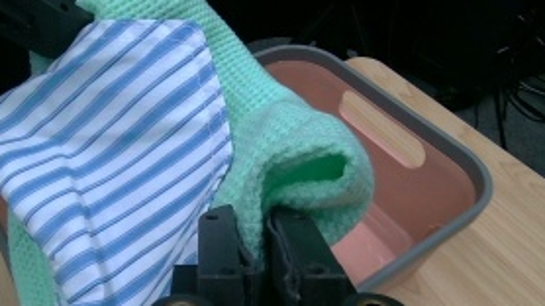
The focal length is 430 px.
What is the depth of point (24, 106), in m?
0.16
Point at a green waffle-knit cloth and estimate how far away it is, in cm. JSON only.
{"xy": [300, 167], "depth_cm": 10.3}
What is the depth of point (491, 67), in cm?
136.9
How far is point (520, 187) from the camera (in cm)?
37.1
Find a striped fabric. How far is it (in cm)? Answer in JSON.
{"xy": [99, 148], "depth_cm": 15.5}
